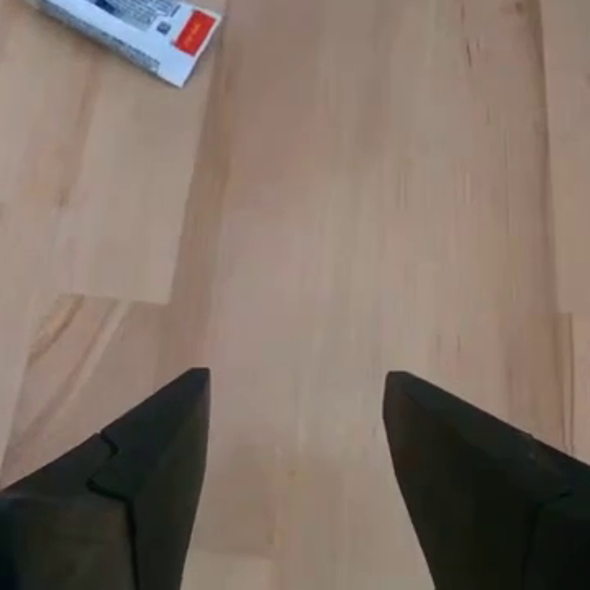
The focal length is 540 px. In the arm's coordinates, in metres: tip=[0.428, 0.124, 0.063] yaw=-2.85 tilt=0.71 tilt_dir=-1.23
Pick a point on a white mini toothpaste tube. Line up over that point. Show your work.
White mini toothpaste tube: pixel (158, 31)
Spot straight below the gripper: (298, 427)
Offset right in the picture ≈ -0.056 m
Offset up in the picture ≈ 0.159 m
Picture right, in the arm's axes = (cos(yaw), sin(yaw)) = (cos(-2.85), sin(-2.85)) = (-0.958, -0.287)
Picture up, in the arm's axes = (-sin(yaw), cos(yaw)) = (0.287, -0.958)
Move = offset right × picture right + offset up × picture up = -0.056 × (-0.958, -0.287) + 0.159 × (0.287, -0.958) = (0.099, -0.136) m
Target = tip + move = (0.428, 0.124) + (0.099, -0.136) = (0.527, -0.012) m
Length of the move = √(0.099² + (-0.136)²) = 0.168 m
Lined up to begin with (within 0.02 m)? 0.168 ≥ 0.02, so no
